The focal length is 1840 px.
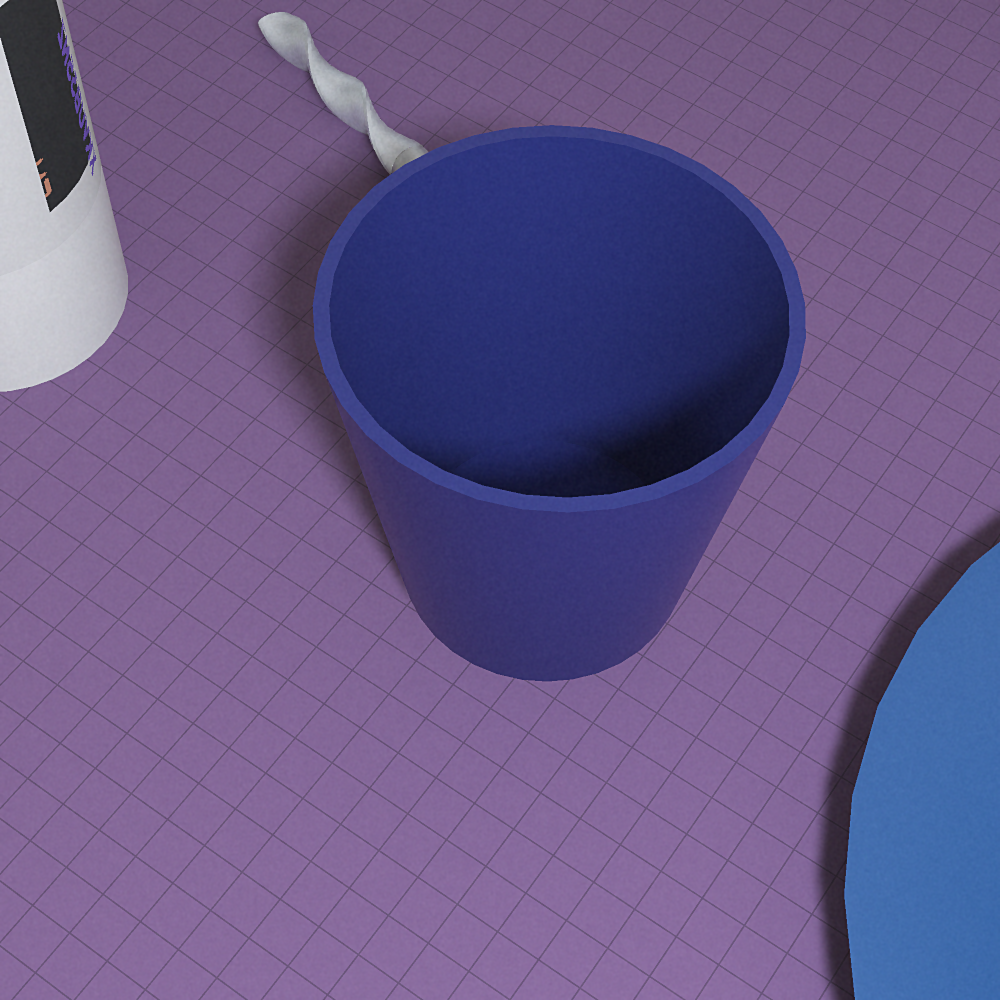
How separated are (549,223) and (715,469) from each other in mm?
82

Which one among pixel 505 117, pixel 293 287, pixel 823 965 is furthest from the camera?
pixel 505 117

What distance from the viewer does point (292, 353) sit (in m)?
0.44

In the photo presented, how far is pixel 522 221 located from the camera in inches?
14.75

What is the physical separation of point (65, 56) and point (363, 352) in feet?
0.30

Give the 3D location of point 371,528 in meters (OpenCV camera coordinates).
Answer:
(-0.029, 0.006, 0.414)

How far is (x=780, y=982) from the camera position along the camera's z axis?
0.36 metres

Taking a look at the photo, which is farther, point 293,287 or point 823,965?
point 293,287

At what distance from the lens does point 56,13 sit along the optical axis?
37.2 cm

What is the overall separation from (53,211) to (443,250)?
0.09 meters

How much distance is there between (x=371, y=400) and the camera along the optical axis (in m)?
0.37

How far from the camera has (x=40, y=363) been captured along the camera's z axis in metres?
0.43

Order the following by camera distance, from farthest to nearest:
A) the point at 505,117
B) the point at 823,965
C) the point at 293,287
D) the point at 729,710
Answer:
the point at 505,117
the point at 293,287
the point at 729,710
the point at 823,965

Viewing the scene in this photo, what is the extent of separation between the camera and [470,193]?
0.36 meters

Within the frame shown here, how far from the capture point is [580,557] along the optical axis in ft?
1.09

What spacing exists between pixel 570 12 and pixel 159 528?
194 mm

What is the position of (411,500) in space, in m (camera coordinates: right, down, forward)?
(-0.016, 0.000, 0.330)

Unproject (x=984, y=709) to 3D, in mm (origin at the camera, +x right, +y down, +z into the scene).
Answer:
(99, 43, 375)

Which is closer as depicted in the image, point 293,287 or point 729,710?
point 729,710

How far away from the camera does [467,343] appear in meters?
0.39

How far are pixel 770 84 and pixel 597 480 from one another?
5.50 inches

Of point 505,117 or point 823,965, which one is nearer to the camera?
point 823,965

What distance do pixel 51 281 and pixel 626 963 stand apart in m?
0.19
